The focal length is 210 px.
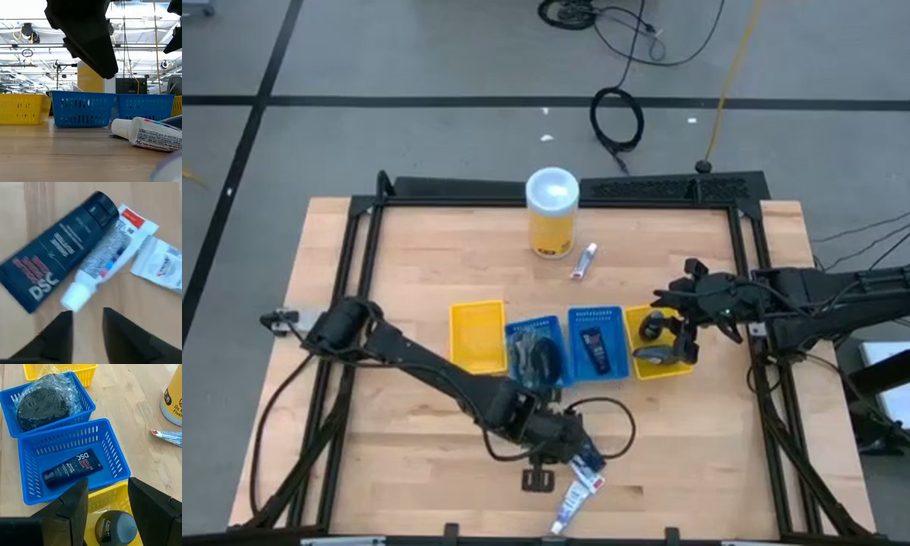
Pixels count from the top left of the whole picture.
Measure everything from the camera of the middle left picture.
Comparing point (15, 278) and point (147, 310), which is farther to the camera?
point (147, 310)

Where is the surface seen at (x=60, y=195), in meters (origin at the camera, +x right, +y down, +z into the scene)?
(-0.026, -0.066, 0.178)

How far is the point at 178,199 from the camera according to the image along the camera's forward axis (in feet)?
0.655

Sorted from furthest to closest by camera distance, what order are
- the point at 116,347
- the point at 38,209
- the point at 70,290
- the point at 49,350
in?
the point at 38,209, the point at 70,290, the point at 116,347, the point at 49,350

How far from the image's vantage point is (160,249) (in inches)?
7.14

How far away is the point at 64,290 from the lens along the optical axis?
0.169m

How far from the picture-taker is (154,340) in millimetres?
72

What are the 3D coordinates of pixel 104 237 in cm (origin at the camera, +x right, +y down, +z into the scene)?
(1.0, -2.7, 16.4)

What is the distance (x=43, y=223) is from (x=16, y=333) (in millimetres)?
91

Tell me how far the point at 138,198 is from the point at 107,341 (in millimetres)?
141

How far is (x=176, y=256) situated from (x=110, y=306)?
6.6 centimetres

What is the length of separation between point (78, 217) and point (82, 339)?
94 mm

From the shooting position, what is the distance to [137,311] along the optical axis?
17.9cm

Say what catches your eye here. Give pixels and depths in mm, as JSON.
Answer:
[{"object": "white tube", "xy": [107, 256], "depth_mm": 160}, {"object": "dark tube", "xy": [51, 253], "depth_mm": 154}]

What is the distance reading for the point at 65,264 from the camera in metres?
0.155

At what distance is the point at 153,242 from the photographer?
183 mm

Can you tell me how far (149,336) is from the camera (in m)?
0.076
